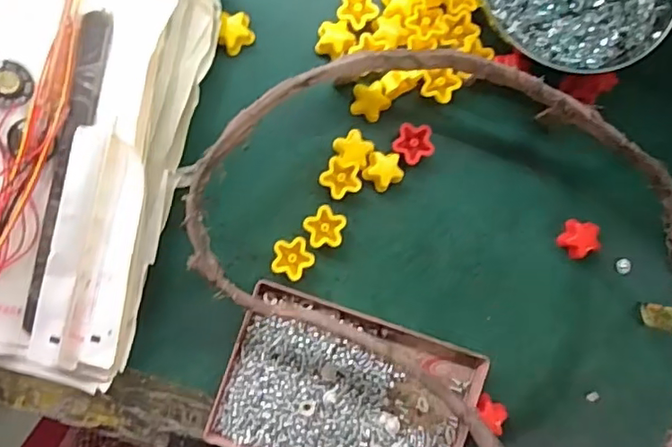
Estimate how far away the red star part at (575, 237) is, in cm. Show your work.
Endpoints: (555, 239), (599, 239)
Physical size ≈ 3.0 cm
Size in pixels = 599 − 555 = 44 px
Focal length ≈ 570 px
Distance = focal length × physical size / size in pixels = 570 × 3.0 / 44 = 38.9 cm
